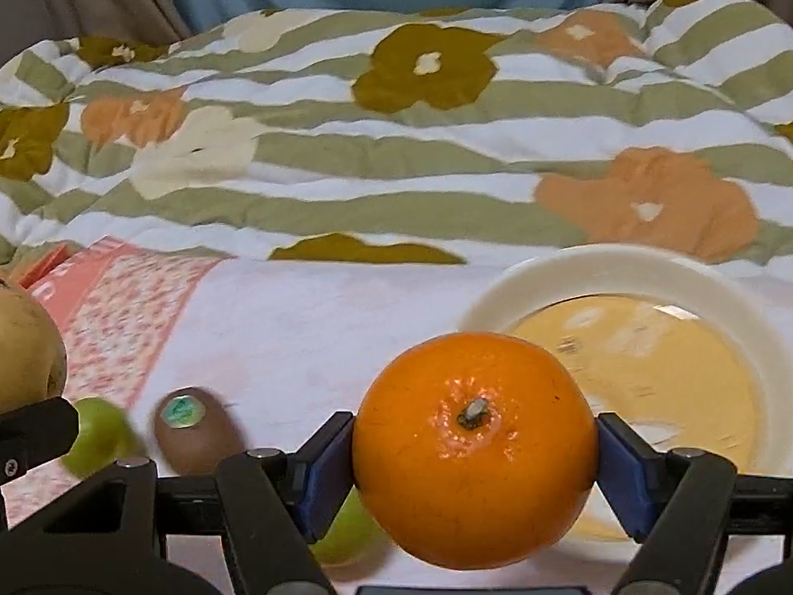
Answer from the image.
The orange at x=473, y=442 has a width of 52 millimeters.
